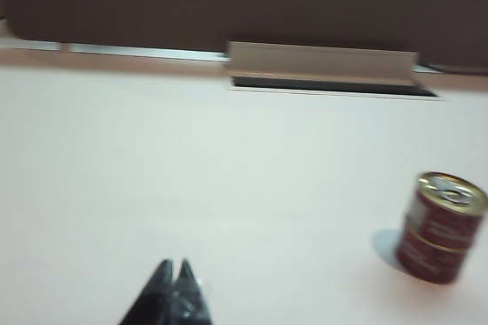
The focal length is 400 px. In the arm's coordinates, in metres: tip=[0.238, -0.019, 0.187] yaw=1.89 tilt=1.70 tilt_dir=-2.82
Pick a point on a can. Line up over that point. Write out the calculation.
Can: at (448, 206)
Going straight down, the gripper lands: below the image
Gap right in the image: about 0.188 m
Gap up in the image: about 0.180 m
Image right, in the arm's axes = (cos(yaw), sin(yaw)) = (cos(1.89), sin(1.89)) = (-0.314, 0.949)
Image up, in the arm's axes = (-sin(yaw), cos(yaw)) = (-0.949, -0.314)
Move = gap right * image right + gap up * image up = 0.188 * (-0.314, 0.949) + 0.180 * (-0.949, -0.314) = (-0.230, 0.122) m
Target = tip + move = (0.238, -0.019) + (-0.230, 0.122) = (0.008, 0.103) m
Distance to move = sqrt((-0.230)^2 + 0.122^2) = 0.260 m
Lined up to begin with (within 0.02 m)? 0.260 >= 0.02, so no
